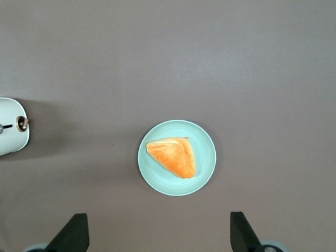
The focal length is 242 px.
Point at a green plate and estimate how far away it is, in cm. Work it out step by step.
Location: (199, 162)
Edges: (138, 157), (215, 157)
Apparent size = 215 - 138 = 77 px
Physical size ~ 19.9 cm
Depth = focal length * physical size / apparent size = 242 * 19.9 / 77 = 62.5 cm
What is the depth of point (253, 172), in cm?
64.7
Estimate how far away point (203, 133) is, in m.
0.618
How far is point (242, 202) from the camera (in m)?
0.657
